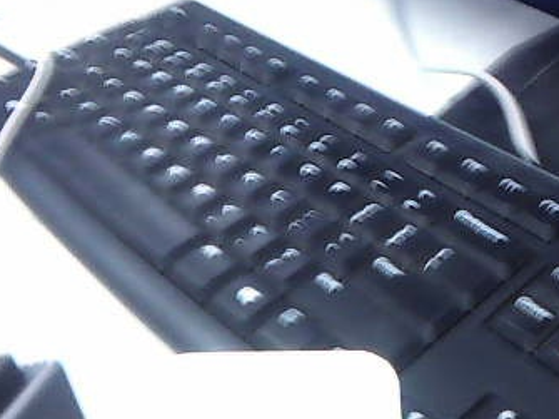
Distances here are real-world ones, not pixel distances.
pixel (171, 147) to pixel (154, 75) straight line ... 6 cm
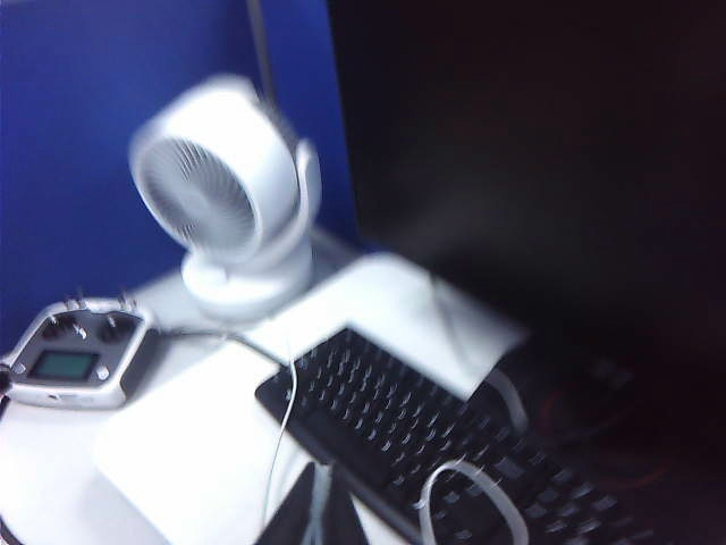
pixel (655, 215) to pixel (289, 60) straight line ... 60 cm
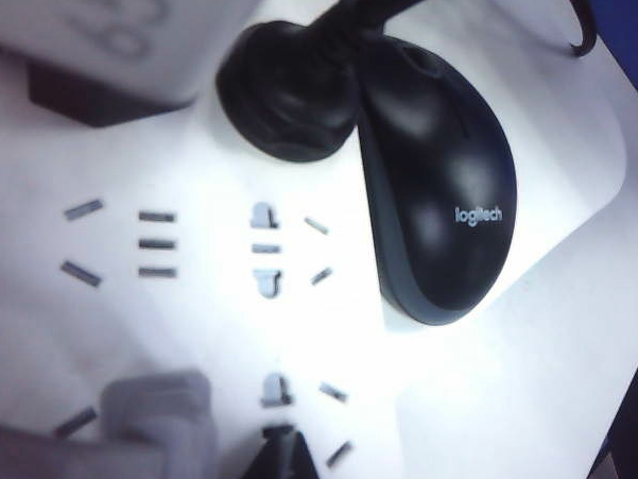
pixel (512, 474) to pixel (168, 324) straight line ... 20 cm
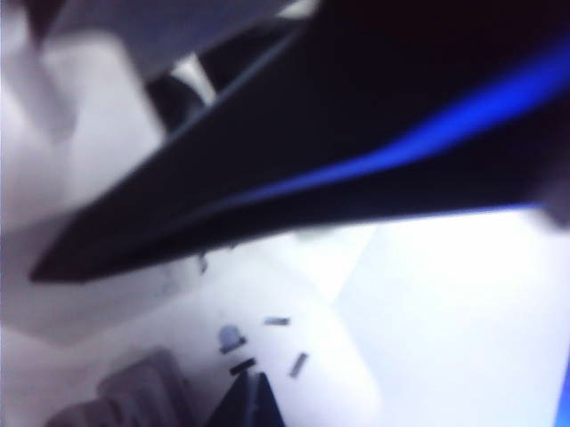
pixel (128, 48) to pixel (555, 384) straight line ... 25 cm
